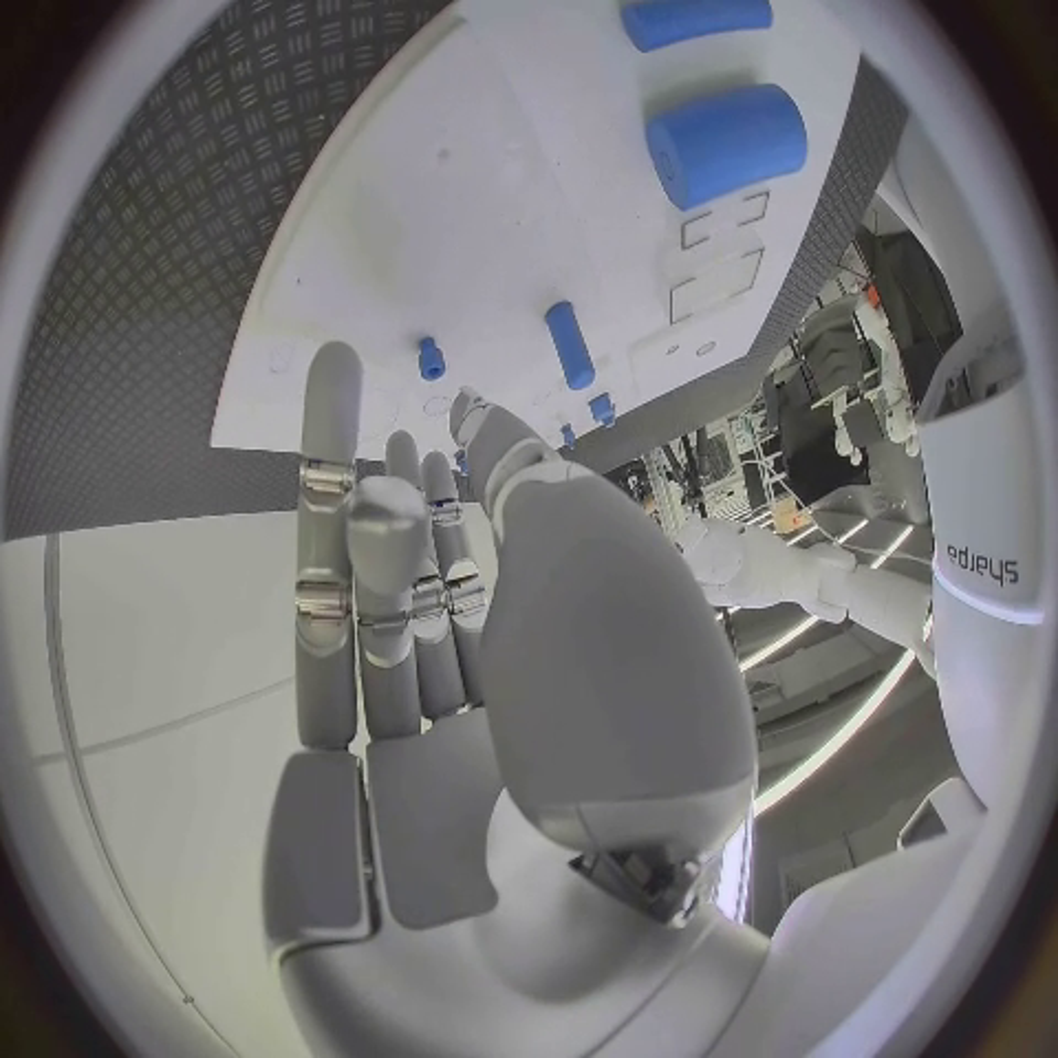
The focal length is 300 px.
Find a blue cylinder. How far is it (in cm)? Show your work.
Pixel: (571, 347)
Edges: (556, 306), (584, 387)
Apparent size = √((584 - 556)² + (387 - 306)²) = 86 px
Real size ≈ 4.3 cm
Distance = focal length · real size / apparent size = 300 · 4.3 / 86 = 15.0 cm
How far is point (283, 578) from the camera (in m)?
0.837
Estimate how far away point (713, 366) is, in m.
0.298
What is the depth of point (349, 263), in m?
0.092
